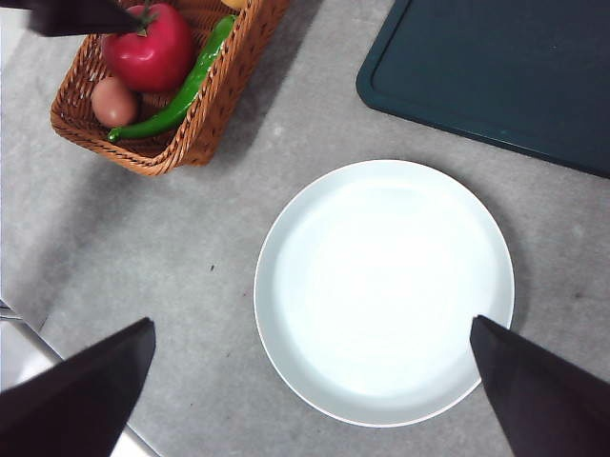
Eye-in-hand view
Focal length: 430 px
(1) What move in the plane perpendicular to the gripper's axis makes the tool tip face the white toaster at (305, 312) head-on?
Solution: Not visible.
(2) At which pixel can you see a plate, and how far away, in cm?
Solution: (382, 290), 31.1 cm
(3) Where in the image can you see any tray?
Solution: (497, 76)
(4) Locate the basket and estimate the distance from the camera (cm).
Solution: (205, 123), 37.8 cm
